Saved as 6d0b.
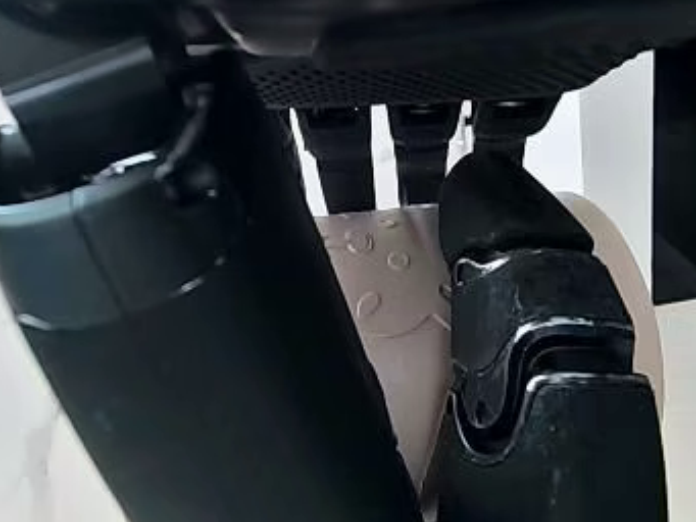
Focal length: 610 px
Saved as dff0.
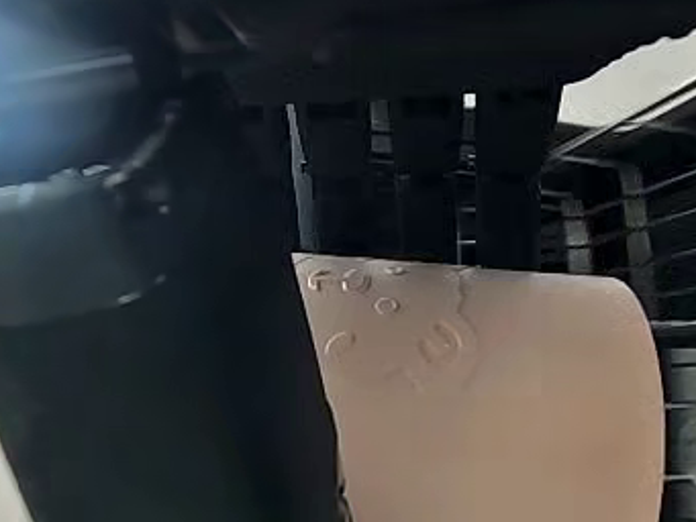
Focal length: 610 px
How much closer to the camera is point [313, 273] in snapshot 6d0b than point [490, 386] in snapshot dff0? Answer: 1.5 in.
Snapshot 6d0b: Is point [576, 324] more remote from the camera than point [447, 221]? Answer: No.
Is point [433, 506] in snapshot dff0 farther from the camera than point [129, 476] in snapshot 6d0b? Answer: Yes.
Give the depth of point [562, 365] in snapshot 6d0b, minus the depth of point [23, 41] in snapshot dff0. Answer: 0.9 in.
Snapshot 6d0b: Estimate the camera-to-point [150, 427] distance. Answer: 2.4 in.
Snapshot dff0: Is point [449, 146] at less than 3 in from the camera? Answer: No.
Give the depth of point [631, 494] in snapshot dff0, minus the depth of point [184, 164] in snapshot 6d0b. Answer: 2.0 in.
